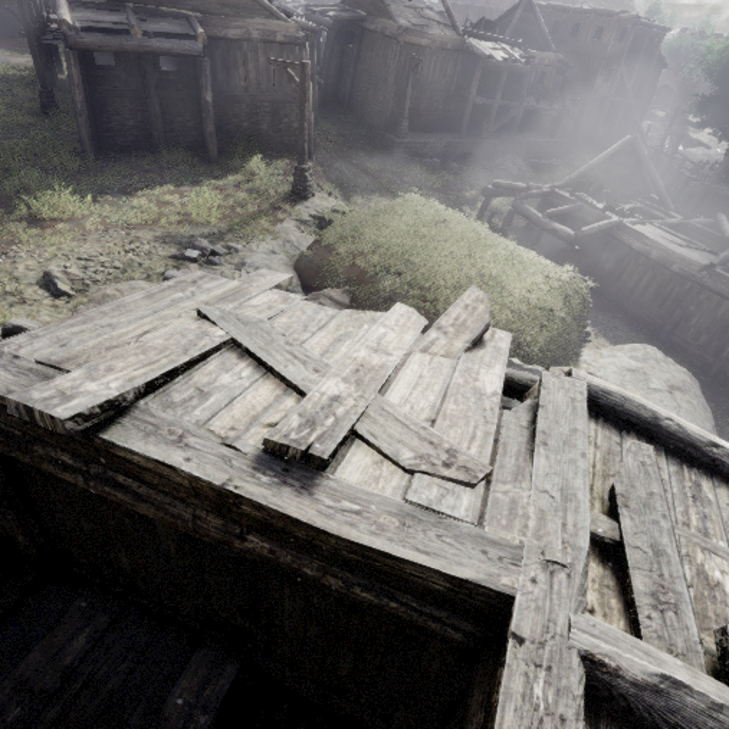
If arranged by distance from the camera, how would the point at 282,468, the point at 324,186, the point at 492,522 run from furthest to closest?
the point at 324,186 > the point at 282,468 > the point at 492,522

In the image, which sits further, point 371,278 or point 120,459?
point 371,278

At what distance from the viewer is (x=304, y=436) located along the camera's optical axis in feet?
10.5

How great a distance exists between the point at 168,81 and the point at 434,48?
17.7 meters

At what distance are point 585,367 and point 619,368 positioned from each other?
108 cm

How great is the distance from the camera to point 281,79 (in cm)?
2131

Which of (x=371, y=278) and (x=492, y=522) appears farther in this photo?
(x=371, y=278)

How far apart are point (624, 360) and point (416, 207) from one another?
958 cm

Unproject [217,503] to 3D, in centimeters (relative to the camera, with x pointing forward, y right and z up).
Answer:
(315, -96, -91)

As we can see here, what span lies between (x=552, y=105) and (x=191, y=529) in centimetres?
3945

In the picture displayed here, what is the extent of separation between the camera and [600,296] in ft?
71.6

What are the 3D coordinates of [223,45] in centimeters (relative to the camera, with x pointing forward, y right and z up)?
(1975, -613, 1398)

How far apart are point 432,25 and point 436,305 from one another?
988 inches

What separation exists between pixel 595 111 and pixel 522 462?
48198 mm

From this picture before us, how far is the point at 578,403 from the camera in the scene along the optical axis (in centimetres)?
377

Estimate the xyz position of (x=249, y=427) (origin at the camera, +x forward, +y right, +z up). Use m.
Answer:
(3.40, -0.82, -0.45)

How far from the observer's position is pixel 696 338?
732 inches

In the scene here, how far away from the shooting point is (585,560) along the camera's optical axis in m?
2.74

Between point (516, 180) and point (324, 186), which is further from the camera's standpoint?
point (516, 180)

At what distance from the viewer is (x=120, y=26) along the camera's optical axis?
16.8 metres

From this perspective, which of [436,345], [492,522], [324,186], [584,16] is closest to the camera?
[492,522]

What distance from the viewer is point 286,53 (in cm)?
2077

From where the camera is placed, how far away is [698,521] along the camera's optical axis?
3446mm
